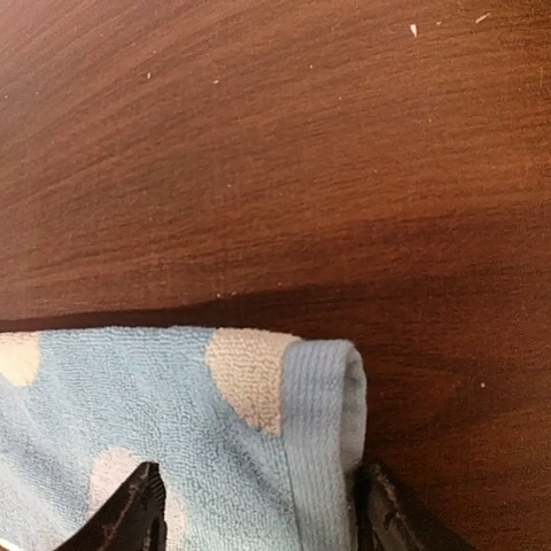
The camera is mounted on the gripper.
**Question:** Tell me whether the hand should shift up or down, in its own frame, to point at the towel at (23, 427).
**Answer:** down

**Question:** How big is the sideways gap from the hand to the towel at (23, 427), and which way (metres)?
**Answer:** left: 0.110m

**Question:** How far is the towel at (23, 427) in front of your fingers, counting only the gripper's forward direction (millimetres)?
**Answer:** around 46mm

